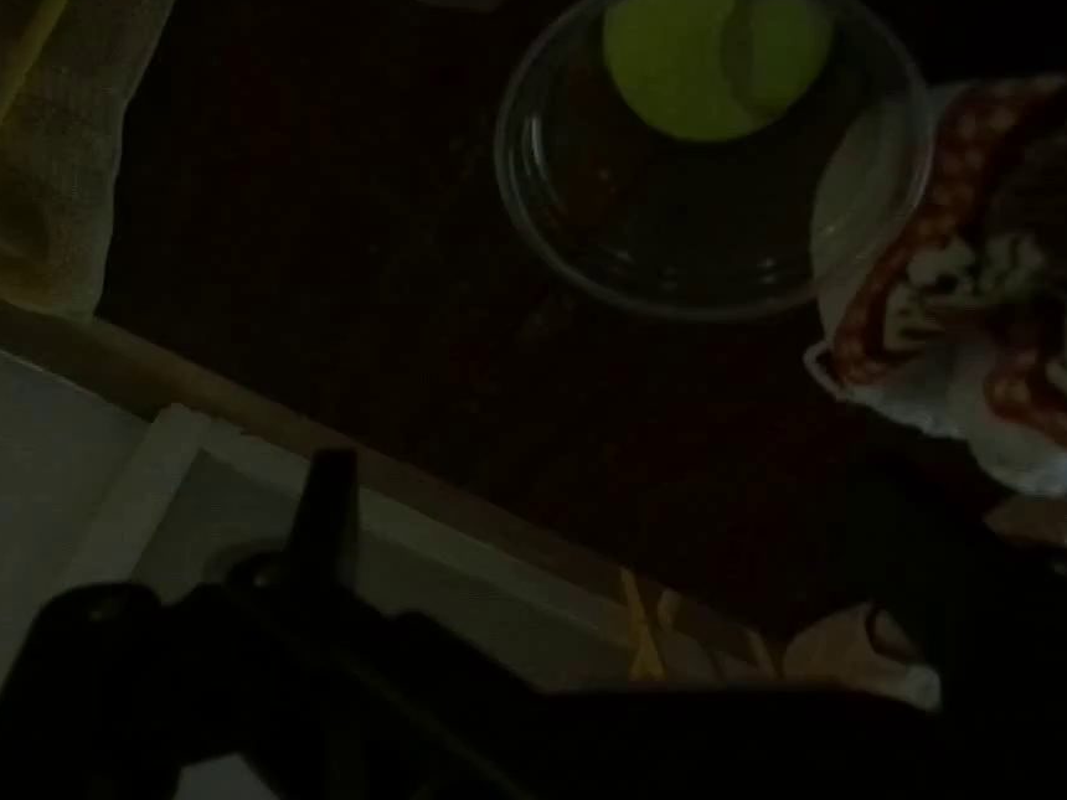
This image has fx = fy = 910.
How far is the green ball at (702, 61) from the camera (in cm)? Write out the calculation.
True size ≈ 7.1 cm
Endpoints: (603, 61), (825, 61)
Size in pixels = 825 - 603 = 222 px
Depth = focal length · true size / size in pixels = 910 · 7.1 / 222 = 29.1 cm
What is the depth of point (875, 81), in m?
0.29
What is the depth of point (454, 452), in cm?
50.8
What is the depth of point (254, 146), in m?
0.39
